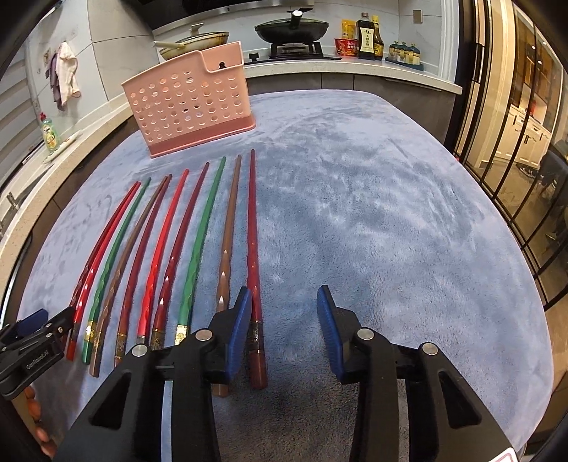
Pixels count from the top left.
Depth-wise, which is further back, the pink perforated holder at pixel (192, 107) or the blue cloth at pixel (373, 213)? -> In this photo, of the pink perforated holder at pixel (192, 107) and the blue cloth at pixel (373, 213), the more distant one is the pink perforated holder.
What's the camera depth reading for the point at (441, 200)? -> From the lens, the point at (441, 200) is about 17.2 cm away.
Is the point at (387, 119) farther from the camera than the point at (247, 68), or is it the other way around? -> Of the point at (387, 119) and the point at (247, 68), the one with the larger depth is the point at (247, 68).
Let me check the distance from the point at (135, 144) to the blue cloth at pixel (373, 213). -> The straight-line distance between the point at (135, 144) and the blue cloth at pixel (373, 213) is 49.8 cm.
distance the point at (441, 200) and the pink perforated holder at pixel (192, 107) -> Going straight from the point at (441, 200) to the pink perforated holder at pixel (192, 107) covers 33.2 cm.
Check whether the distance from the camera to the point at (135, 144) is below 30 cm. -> No
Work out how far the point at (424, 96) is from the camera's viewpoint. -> The point at (424, 96) lies at roughly 62.2 cm from the camera.
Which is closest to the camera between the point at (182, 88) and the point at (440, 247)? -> Of the point at (182, 88) and the point at (440, 247), the shallower in depth is the point at (440, 247).
